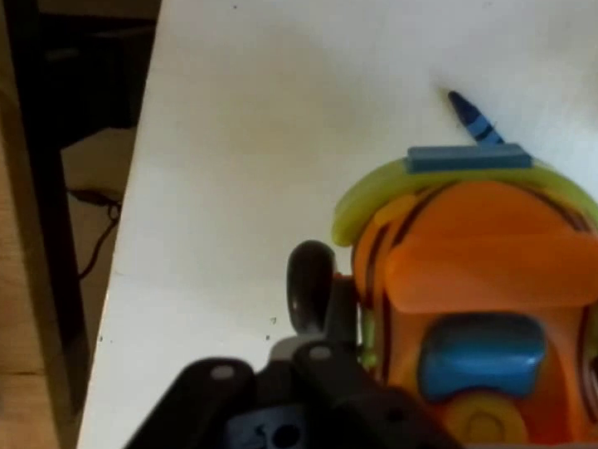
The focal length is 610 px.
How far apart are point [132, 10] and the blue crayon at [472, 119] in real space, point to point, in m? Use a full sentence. A string stretched from point [132, 10] to the blue crayon at [472, 119] would measure 0.99 m.
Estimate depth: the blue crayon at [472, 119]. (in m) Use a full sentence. In camera coordinates, the blue crayon at [472, 119] has a depth of 0.21 m.
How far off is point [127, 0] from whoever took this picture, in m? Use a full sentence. The range from the camera to point [127, 0] is 1.08 m.
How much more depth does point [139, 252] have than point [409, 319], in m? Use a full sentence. With point [409, 319] set to zero depth, point [139, 252] sits at 0.12 m.
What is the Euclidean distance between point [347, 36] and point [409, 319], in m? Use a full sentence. A string stretched from point [347, 36] to point [409, 319] would measure 0.11 m.
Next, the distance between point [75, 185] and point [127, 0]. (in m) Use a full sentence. Point [127, 0] lies at a distance from point [75, 185] of about 0.35 m.
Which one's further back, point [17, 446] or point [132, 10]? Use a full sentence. Of point [17, 446] and point [132, 10], the more remote from the camera is point [132, 10].
